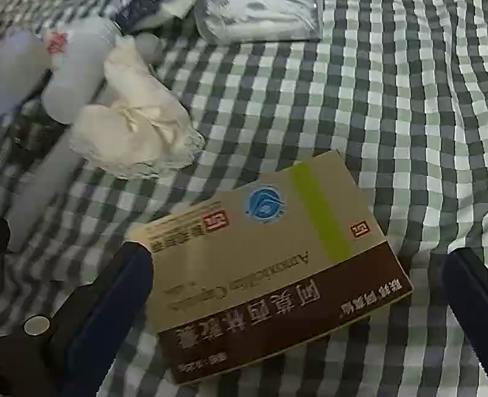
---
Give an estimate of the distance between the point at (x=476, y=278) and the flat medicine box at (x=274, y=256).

8.2 cm

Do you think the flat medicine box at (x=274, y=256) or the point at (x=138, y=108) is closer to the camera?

the flat medicine box at (x=274, y=256)

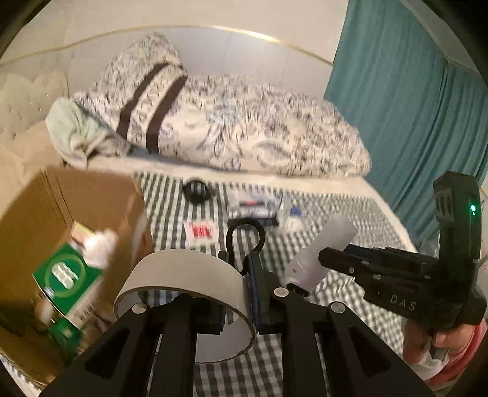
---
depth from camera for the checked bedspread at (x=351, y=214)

50.7 cm

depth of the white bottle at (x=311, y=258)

17.4 cm

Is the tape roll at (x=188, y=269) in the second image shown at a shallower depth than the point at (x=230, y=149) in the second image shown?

yes

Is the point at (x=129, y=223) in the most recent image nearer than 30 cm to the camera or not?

yes

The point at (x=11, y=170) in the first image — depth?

24.3 cm

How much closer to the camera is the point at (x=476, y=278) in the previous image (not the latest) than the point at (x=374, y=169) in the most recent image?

144.9 cm

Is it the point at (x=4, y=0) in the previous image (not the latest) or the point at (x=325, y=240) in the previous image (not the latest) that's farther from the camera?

the point at (x=4, y=0) in the previous image (not the latest)

